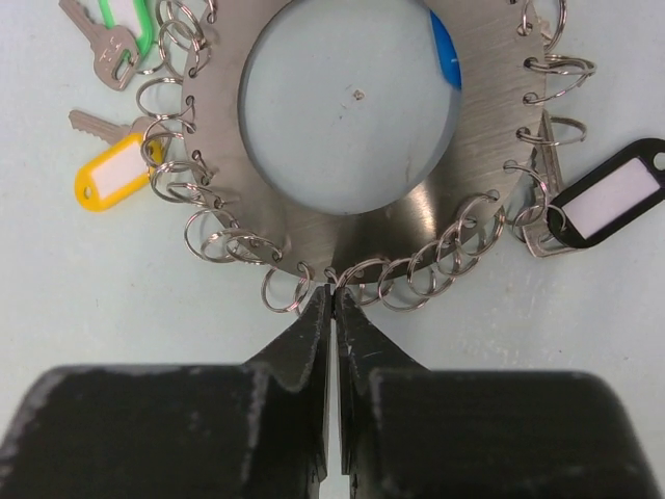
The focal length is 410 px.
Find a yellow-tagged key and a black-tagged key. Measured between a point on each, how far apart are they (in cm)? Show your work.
Yellow-tagged key: at (111, 177), depth ≈ 18.4 cm
Black-tagged key: at (624, 187), depth ≈ 14.4 cm
Gap across the image ≈ 20.6 cm
Depth gap = 18.4 − 14.4 = 4.0 cm
Total distance = √(gap across the image² + depth gap²) = √(20.6² + 4.0²) = 21.0 cm
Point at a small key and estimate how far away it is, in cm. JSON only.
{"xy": [111, 44], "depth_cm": 18.6}
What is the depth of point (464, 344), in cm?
16.2
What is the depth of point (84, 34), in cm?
18.9
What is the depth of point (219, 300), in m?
0.181
